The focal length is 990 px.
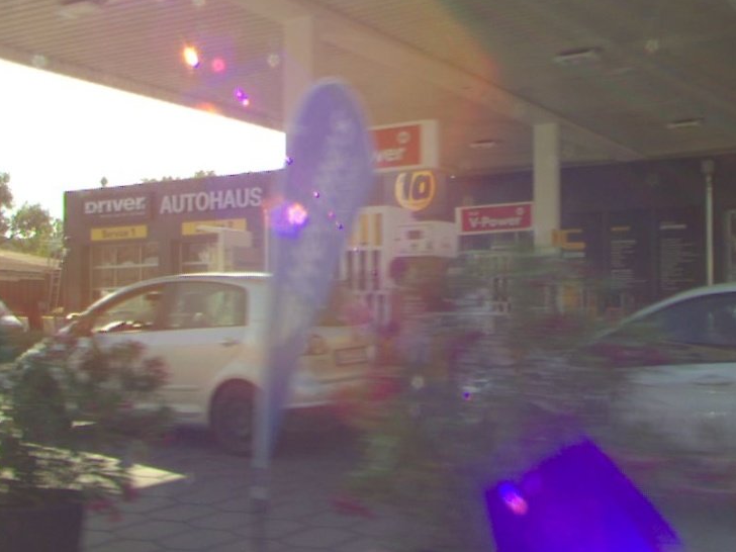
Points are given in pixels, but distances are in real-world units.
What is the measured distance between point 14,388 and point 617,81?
1248 cm

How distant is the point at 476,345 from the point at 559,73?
12319 millimetres

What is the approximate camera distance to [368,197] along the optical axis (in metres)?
4.85

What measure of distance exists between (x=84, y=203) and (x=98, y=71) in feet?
58.0

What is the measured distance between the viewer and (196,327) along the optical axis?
937 centimetres

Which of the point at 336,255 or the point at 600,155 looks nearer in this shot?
the point at 336,255

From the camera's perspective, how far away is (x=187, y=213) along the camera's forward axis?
29488 mm

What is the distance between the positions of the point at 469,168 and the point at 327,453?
1630 cm

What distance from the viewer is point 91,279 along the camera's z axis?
105 ft

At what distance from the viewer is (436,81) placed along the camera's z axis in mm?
14865

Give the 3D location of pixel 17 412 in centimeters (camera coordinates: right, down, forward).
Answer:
(-166, 63, 475)

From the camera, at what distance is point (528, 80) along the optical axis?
594 inches

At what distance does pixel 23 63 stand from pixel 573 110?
898cm

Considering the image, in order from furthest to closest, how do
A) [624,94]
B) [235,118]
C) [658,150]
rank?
[658,150]
[235,118]
[624,94]

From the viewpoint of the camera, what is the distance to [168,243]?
2990 cm

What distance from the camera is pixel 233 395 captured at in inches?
339

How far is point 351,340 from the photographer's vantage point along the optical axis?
8.86 metres

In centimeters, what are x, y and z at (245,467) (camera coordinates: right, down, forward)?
(-99, 150, 810)

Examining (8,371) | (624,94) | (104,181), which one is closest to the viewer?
(8,371)

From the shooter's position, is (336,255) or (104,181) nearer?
(336,255)

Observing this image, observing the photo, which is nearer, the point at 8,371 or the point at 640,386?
the point at 640,386

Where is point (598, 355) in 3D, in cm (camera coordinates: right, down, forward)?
(71, 24, 304)

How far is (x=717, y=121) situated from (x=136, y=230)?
18.3 m
